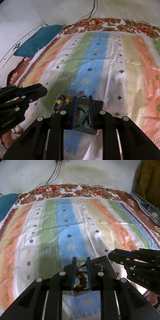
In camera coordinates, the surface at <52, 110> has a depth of two hundred four millimetres.
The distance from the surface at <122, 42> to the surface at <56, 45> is five hundred fifty-six millimetres.
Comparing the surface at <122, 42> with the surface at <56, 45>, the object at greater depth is the surface at <56, 45>.
